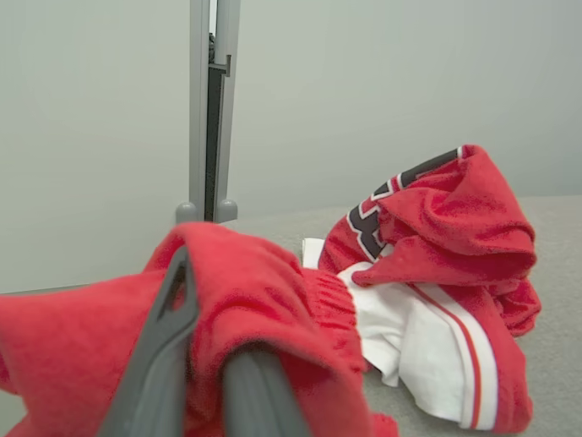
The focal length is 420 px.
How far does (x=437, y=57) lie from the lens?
825 mm

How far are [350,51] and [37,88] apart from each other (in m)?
0.520

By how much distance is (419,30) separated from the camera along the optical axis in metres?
0.785

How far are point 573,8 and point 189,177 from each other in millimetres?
798

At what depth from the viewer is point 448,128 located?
915mm

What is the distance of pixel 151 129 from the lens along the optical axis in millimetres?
677

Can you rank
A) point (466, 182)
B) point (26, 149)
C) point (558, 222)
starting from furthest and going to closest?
point (26, 149) > point (558, 222) > point (466, 182)

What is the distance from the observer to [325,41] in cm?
72.9

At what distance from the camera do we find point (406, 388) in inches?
10.92

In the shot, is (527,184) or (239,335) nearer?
(239,335)

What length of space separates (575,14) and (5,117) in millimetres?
1055

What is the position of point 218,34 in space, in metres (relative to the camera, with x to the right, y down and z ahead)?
(-0.117, -0.294, 0.660)

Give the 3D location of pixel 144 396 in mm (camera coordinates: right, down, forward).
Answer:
(-22, 27, 58)

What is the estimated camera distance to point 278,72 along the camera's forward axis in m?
0.721

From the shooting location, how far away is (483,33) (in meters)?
0.838

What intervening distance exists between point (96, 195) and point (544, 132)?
0.961 m

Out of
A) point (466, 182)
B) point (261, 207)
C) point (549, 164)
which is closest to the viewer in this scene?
point (466, 182)

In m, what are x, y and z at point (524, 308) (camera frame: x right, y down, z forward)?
(0.155, 0.061, 0.307)

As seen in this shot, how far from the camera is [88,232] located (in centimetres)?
71.0

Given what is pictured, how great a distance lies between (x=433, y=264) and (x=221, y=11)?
21.48 inches

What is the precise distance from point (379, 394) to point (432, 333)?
0.168 feet

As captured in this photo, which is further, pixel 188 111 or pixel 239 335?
pixel 188 111
